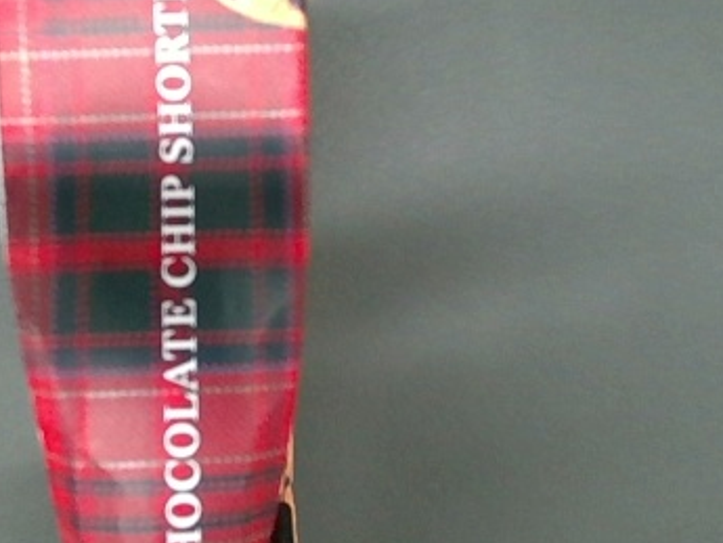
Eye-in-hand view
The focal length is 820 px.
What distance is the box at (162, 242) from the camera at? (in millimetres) 96 mm
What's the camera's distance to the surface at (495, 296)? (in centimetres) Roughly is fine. 23 cm
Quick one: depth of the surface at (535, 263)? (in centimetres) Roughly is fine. 23 cm
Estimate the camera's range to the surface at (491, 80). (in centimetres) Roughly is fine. 22 cm
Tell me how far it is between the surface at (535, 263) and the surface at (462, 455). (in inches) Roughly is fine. 2 in
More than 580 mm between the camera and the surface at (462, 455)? No
